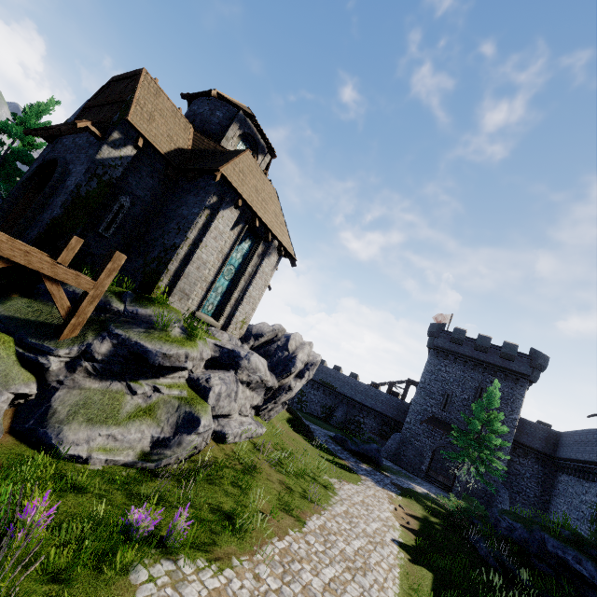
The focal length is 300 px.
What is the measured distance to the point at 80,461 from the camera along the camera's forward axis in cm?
720

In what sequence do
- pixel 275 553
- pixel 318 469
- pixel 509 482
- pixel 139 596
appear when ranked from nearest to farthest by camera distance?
pixel 139 596
pixel 275 553
pixel 318 469
pixel 509 482

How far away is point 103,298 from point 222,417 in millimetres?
6143

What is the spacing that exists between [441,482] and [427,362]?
1263cm

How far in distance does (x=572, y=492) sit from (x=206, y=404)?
32032 millimetres

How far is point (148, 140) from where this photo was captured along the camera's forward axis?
39.9 feet

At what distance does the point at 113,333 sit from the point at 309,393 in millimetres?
39009

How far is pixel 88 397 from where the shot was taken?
7977mm

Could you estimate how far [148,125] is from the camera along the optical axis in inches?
492

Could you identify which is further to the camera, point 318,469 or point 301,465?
point 318,469

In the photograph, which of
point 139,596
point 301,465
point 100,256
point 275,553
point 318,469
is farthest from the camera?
point 318,469

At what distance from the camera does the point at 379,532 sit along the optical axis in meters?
11.9

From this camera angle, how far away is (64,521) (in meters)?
5.41

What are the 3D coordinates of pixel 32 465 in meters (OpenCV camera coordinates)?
(-5.46, 3.43, 6.12)

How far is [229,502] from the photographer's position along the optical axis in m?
8.54

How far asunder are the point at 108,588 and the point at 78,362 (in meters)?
5.30

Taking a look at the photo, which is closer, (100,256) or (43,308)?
(43,308)

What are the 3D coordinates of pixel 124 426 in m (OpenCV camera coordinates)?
(-4.73, 3.49, 8.12)

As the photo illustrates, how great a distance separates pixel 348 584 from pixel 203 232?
12385 mm

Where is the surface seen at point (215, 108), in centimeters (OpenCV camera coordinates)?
(-468, -1063, 1672)

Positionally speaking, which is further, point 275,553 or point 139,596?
point 275,553

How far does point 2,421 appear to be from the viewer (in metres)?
6.87

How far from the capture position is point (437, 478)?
3278cm
